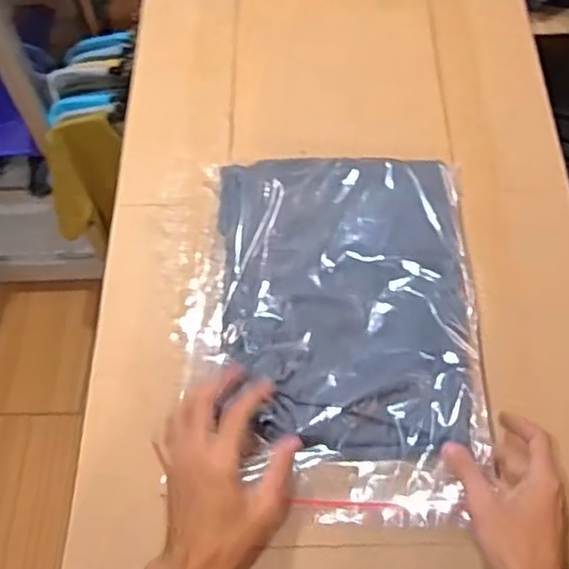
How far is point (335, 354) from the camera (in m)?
0.629
